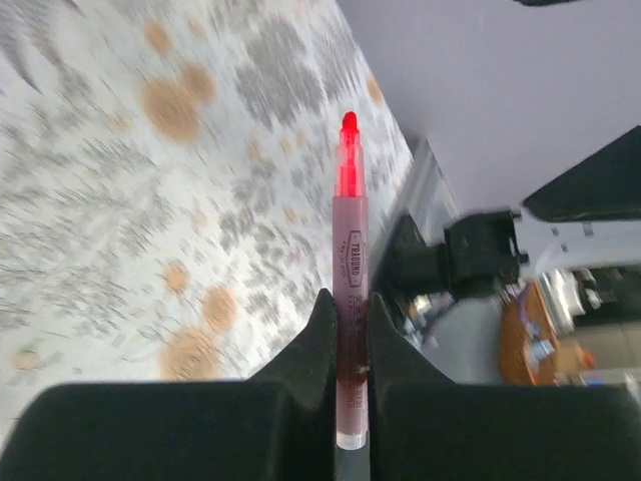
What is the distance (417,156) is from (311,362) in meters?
0.64

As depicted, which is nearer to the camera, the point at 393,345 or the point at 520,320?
the point at 393,345

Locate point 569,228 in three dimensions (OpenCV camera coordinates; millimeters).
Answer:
(243, -11, 397)

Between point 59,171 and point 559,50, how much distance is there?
633 mm

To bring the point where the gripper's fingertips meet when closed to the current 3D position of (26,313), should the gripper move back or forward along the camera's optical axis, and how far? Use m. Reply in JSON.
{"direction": "forward", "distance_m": 0.066}

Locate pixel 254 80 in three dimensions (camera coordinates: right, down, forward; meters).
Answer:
(-0.058, -0.144, 0.396)

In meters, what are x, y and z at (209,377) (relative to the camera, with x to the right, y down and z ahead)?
(-0.071, 0.088, 0.284)

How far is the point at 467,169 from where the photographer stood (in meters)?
0.74

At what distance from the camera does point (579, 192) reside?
15.4cm

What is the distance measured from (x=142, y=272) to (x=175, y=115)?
0.12 meters

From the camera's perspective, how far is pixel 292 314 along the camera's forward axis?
0.36 meters

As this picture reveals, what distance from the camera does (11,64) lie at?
238 mm

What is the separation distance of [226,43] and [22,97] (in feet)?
0.61

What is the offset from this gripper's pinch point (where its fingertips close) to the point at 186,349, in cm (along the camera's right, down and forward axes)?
(-9.5, 4.8, 12.8)

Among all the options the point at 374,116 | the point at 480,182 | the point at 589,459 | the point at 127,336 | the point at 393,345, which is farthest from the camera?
the point at 480,182

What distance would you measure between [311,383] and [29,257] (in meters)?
0.20

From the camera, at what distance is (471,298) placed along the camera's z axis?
44.0 centimetres

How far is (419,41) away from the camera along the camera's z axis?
0.64 m

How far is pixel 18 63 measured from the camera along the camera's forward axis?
0.24 metres

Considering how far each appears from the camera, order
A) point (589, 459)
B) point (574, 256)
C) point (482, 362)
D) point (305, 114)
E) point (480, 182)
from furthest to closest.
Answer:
point (480, 182) > point (482, 362) > point (305, 114) > point (574, 256) > point (589, 459)

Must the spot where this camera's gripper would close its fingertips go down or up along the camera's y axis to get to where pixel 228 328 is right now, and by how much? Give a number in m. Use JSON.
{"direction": "down", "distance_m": 0.041}

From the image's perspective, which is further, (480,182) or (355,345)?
(480,182)

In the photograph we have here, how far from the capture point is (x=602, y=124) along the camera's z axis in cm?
61.9

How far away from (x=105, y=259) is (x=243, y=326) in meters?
0.11

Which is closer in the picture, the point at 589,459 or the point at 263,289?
the point at 589,459

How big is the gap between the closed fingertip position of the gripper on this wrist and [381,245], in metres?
0.37

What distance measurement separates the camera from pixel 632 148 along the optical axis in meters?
0.17
